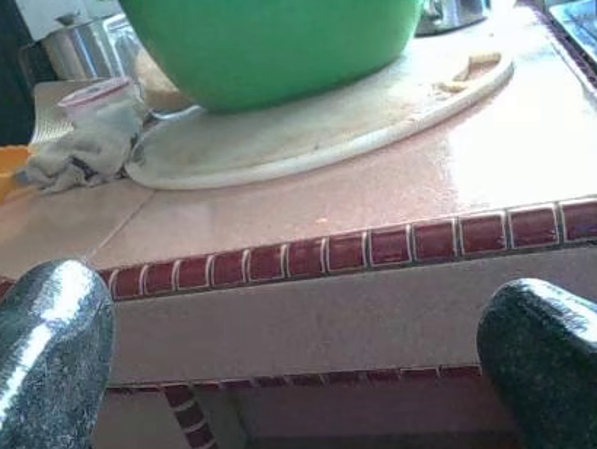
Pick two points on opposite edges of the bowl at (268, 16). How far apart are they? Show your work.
True size: about 23.6 cm
Endpoints: (127, 16), (418, 16)
Size in the image = 418 - 127 = 291 px
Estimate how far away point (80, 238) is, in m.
0.40
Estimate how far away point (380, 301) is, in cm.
27.1
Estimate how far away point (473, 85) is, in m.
0.39
